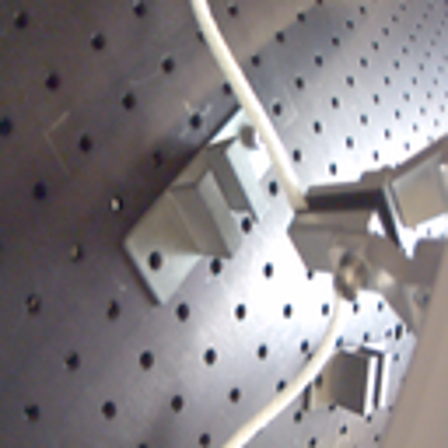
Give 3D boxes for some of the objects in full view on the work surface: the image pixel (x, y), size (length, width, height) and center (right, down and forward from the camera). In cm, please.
1. gray metal bracket: [194, 218], [8.3, 3.2, 2.8], [-0.4, -0.8, 16.9] cm

